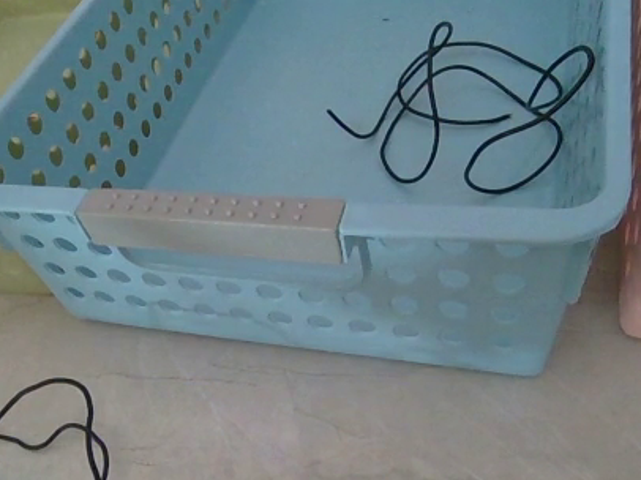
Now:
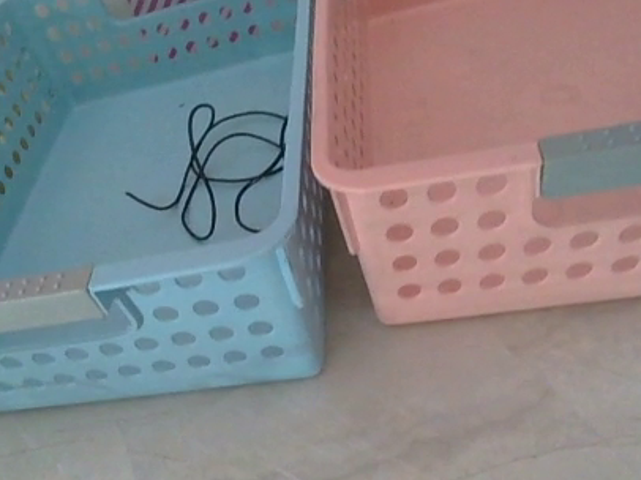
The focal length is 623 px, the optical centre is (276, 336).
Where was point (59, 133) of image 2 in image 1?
[241, 26]
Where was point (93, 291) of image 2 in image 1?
[343, 234]
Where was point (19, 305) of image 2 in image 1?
[245, 230]
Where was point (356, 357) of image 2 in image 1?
[584, 365]
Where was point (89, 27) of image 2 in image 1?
out of view
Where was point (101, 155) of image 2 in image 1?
[288, 60]
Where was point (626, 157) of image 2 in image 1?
out of view
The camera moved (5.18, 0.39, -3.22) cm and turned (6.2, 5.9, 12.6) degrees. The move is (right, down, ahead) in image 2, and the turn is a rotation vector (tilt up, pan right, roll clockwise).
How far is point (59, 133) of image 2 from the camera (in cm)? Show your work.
Same point in image 1: (241, 26)
Lens distortion: small
Without the rotation = (241, 26) rotated by (-6.2, -5.9, -12.6) degrees = (122, 123)
Parallax in x = 122 − 59 = 63 px
Pixels from centre = 122 − 276 = -154 px
Depth = (focal length × move right − pixels from centre × move ahead) / parallax = (623 × 5.18 − (-154) × (-3.22)) / 63 = (3227.14 − 495.88) / 63 = 2731.26 / 63 = 43.4 cm
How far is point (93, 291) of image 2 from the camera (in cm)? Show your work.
Same point in image 1: (343, 234)
Lens distortion: small
Without the rotation = (343, 234) rotated by (-6.2, -5.9, -12.6) degrees = (262, 297)
Parallax in x = 262 − 93 = 169 px
Pixels from centre = 262 − 276 = -14 px
Depth = (focal length × move right − pixels from centre × move ahead) / parallax = (623 × 5.18 − (-14) × (-3.22)) / 169 = (3227.14 − 45.08) / 169 = 3182.06 / 169 = 18.8 cm
